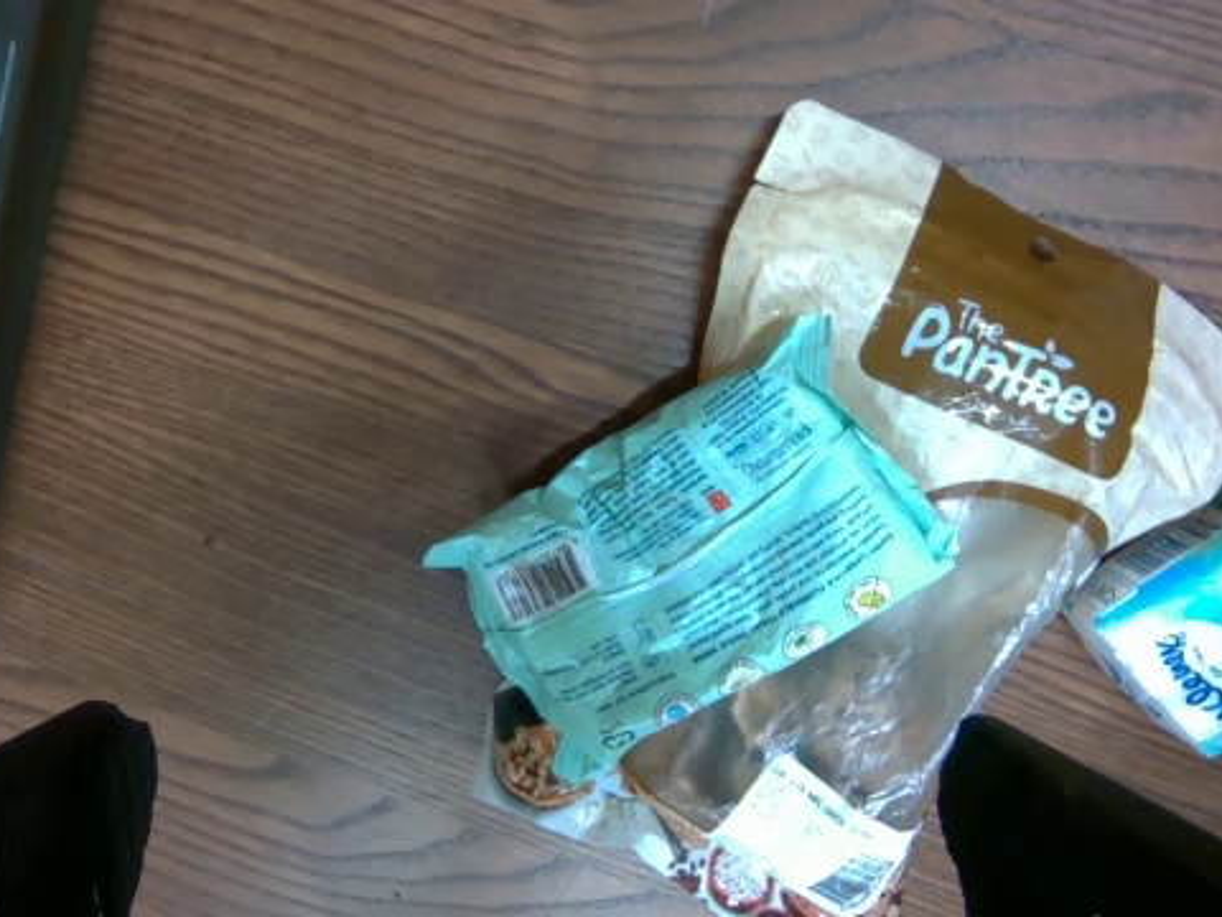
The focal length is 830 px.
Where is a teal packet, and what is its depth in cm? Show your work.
Position in the image: (734, 531)
Edge pixels: (506, 673), (874, 445)
Span in the image = √((874 - 506)² + (673 - 445)²) = 433 px
Real span ≈ 11.5 cm
Distance = focal length · real span / span in the image = 830 · 11.5 / 433 = 22.0 cm
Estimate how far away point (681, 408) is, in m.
0.220
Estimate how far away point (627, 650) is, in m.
0.224
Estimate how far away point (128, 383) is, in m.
0.272
